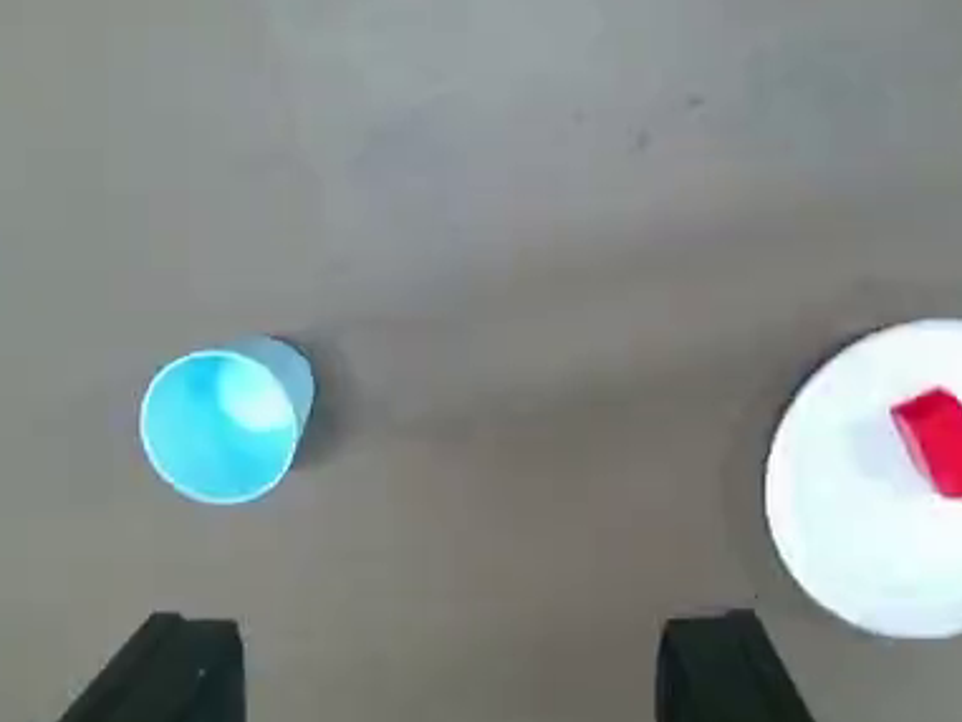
Would the blue IKEA cup go between two walls 0.2 meters apart?
Answer:
yep
Tell me the distance from the viewpoint to the blue IKEA cup.
Answer:
0.533 meters
